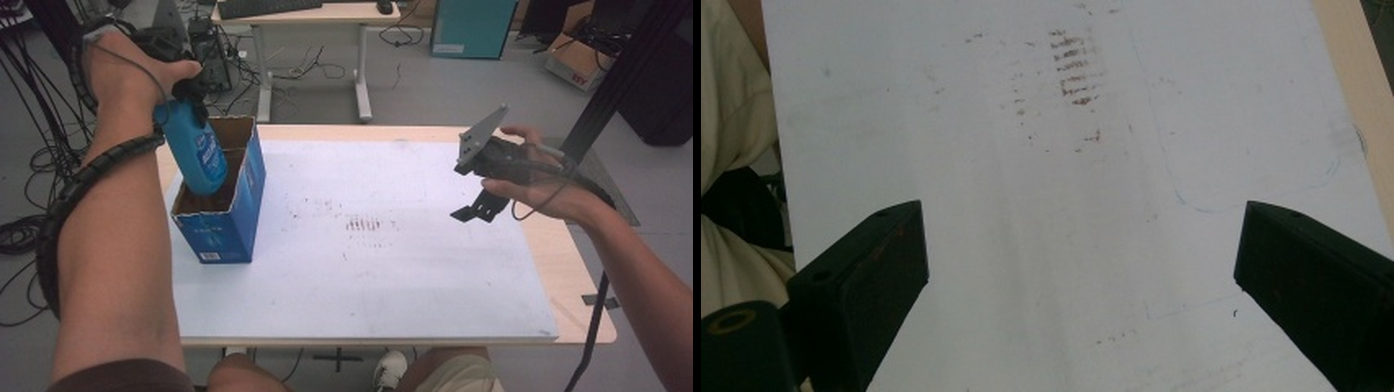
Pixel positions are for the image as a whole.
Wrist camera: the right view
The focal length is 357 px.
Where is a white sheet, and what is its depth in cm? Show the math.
Position in the image: (1028, 203)
Edges: (788, 196), (1375, 196)
Apparent size = 1375 - 788 = 587 px
Physical size ≈ 51.5 cm
Distance from the camera = focal length × physical size / apparent size = 357 × 51.5 / 587 = 31.3 cm
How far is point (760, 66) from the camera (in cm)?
42.7
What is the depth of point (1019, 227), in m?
0.28
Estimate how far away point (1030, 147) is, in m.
0.29
